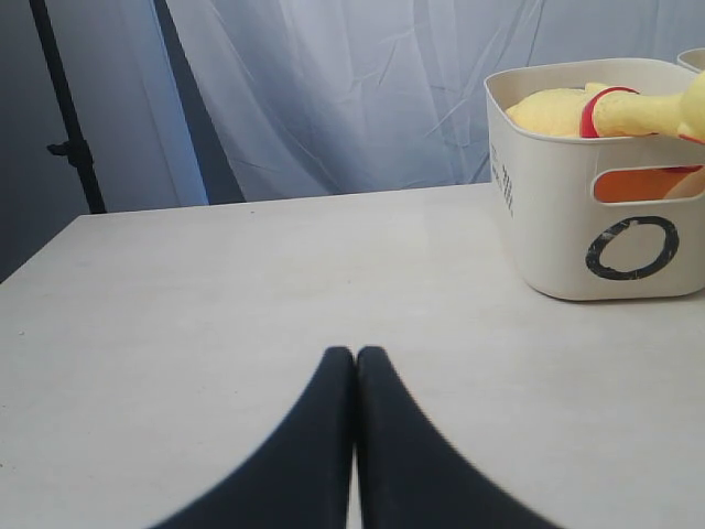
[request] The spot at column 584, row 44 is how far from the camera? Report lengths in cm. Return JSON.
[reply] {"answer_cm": 73.1}
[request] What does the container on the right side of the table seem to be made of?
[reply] It seems to be made of plastic.
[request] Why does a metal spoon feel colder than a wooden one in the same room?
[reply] Metal conducts heat away from your hand faster than wood does.
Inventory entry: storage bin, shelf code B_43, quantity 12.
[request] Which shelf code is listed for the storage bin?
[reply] The storage bin is listed under shelf code B_43.
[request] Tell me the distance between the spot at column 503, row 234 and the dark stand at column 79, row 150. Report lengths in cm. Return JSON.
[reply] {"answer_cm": 63.2}
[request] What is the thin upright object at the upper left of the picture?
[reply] A black pole with a clamp or knob
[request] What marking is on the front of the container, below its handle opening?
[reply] A black ring
